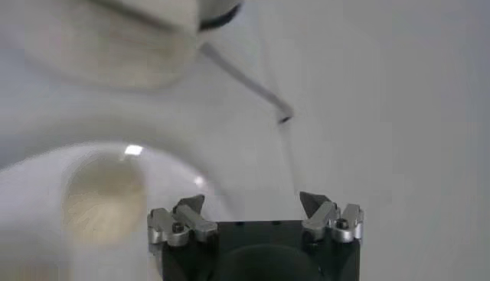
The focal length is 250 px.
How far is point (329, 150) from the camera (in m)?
0.527
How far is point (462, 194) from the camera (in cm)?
53.5
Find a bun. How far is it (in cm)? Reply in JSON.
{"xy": [103, 200], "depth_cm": 28.6}
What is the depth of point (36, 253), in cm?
23.6
